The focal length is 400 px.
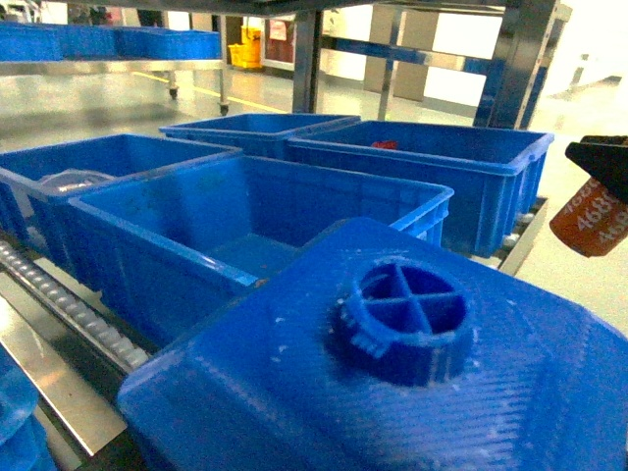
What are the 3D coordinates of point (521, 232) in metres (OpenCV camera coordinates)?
(0.394, -0.025, 0.776)

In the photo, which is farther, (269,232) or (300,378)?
(269,232)

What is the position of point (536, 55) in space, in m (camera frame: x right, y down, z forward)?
(0.442, -0.390, 0.808)

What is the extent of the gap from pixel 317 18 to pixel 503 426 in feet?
4.149

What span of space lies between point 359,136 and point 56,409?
0.887 m

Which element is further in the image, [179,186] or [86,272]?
[179,186]

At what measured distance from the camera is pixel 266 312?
10.7 centimetres

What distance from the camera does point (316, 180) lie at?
66.6cm

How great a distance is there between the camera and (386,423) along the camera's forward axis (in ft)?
0.261

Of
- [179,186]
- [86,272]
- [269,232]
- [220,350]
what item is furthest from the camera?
[269,232]

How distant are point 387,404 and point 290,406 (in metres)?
0.021

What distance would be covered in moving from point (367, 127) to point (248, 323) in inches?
40.69

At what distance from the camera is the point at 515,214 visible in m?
0.702

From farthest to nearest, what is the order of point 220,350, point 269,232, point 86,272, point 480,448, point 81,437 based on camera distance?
1. point 269,232
2. point 86,272
3. point 81,437
4. point 220,350
5. point 480,448

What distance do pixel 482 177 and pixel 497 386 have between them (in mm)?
593

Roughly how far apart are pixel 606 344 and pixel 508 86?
0.897m

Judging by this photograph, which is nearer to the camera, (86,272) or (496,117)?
(86,272)

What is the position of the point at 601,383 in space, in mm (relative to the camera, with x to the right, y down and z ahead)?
(68, 34, 95)

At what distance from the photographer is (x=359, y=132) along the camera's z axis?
1.061 meters

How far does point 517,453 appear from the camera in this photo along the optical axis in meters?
0.075

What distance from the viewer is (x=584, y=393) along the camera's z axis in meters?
0.089

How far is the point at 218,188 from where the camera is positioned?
74.8cm

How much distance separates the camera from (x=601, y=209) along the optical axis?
313 mm
